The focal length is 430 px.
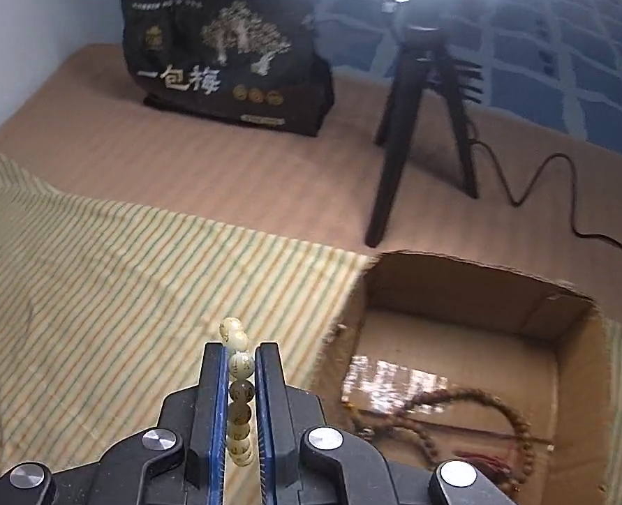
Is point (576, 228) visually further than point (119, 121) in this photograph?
No

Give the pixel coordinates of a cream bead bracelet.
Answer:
(239, 395)

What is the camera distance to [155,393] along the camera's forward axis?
27.1 centimetres

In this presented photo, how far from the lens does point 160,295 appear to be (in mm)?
319

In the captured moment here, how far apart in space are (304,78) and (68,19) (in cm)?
45.5

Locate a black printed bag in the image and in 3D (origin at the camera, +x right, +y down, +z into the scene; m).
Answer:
[229,68], at (-0.078, -0.188, 0.402)

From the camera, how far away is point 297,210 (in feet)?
1.227

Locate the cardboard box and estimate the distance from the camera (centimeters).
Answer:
(578, 409), 22.4 centimeters

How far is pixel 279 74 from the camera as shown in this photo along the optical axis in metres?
0.384

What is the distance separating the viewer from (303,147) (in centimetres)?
42.7

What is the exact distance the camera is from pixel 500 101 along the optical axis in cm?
49.5

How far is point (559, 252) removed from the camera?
1.117 feet

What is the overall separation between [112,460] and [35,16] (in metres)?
0.673

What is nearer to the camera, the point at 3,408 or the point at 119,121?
the point at 3,408

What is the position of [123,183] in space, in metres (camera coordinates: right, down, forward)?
(-0.187, -0.070, 0.400)

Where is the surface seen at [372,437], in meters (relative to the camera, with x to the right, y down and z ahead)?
(0.041, 0.113, 0.247)

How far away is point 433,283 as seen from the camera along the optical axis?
27.3 centimetres

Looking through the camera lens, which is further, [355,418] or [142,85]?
[142,85]

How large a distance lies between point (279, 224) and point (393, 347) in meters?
0.144

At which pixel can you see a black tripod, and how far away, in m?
(399, 115), 0.298 m

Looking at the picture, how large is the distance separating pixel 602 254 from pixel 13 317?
535 millimetres
